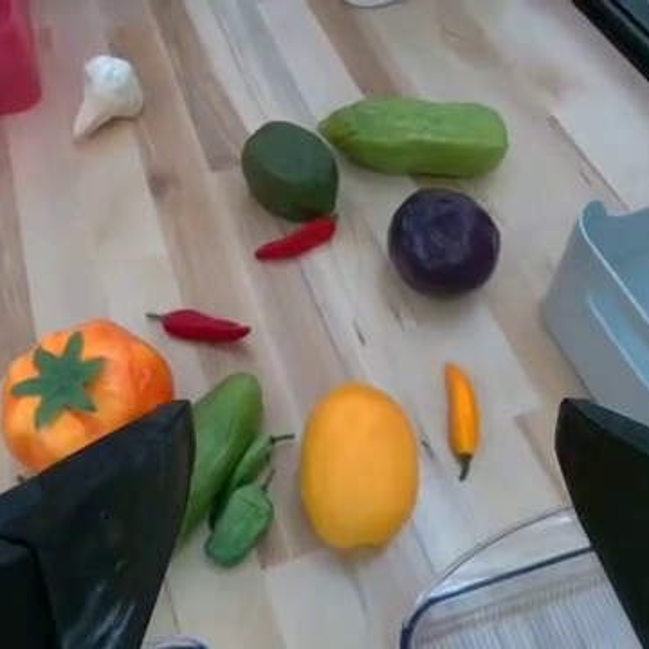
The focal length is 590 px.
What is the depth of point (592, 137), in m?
0.437
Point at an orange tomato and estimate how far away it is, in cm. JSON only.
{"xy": [83, 386], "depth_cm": 26.4}
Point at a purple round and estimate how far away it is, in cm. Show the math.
Pixel: (442, 238)
Edge pixels: (388, 242), (500, 242)
Size in the image = 500 - 388 = 112 px
Actual size: about 6.3 cm
Depth = focal length * actual size / size in the image = 590 * 6.3 / 112 = 33.2 cm
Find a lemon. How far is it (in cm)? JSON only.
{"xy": [356, 467], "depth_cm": 25.7}
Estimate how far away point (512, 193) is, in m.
0.408
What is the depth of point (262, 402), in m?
0.326
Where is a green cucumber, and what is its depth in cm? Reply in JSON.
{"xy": [415, 134], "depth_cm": 38.2}
